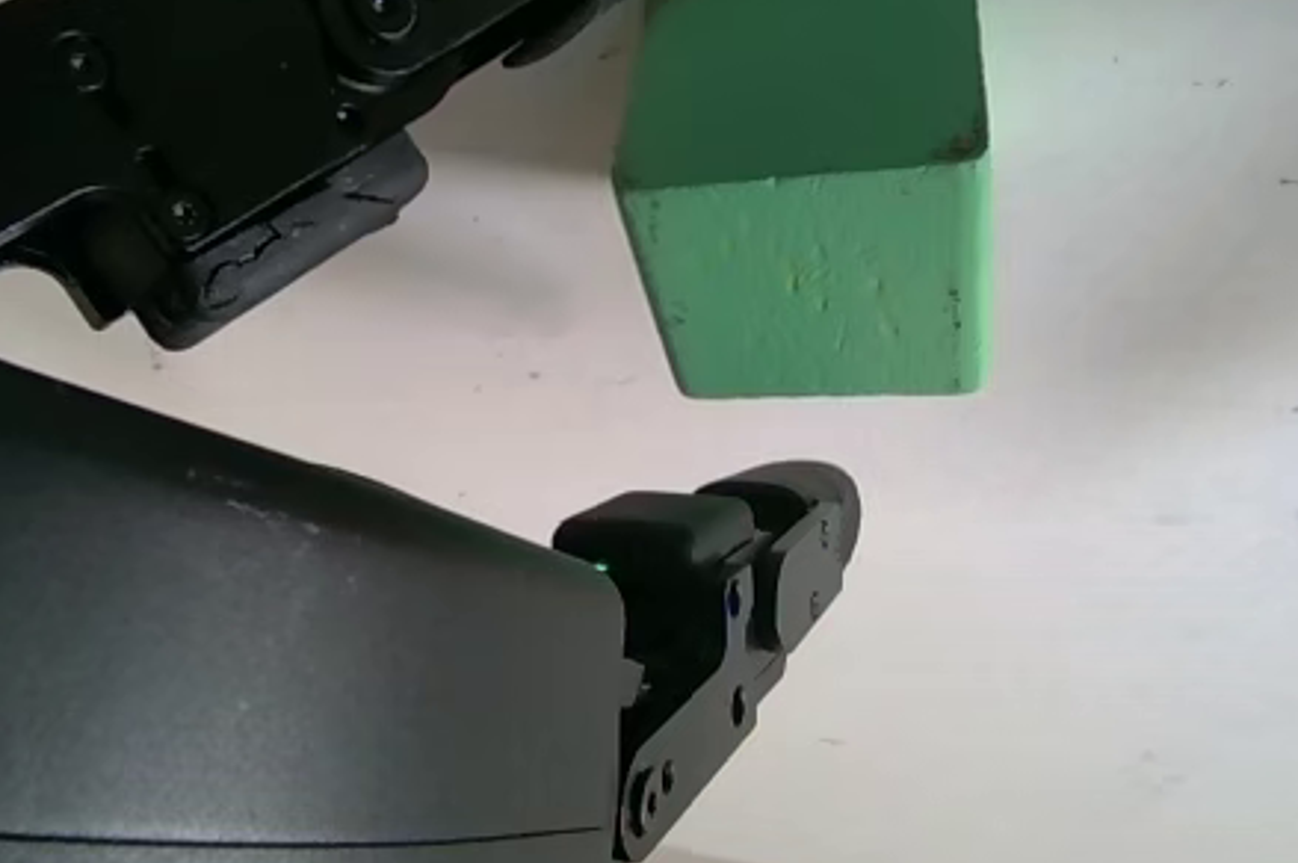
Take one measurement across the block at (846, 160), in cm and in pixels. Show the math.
Physical span ≈ 4.7 cm
Opposite edges: (613, 165), (988, 158)
Apparent span = √((988 - 613)² + (165 - 158)²) = 375 px
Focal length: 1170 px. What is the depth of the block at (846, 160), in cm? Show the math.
Distance from the camera = focal length × physical span / apparent span = 1170 × 4.7 / 375 = 14.7 cm
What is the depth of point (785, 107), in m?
0.153
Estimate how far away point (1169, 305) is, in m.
0.215
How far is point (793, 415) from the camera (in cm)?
26.5
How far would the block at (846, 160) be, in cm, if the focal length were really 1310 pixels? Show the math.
Distance from the camera = focal length × physical span / apparent span = 1310 × 4.7 / 375 = 16.4 cm
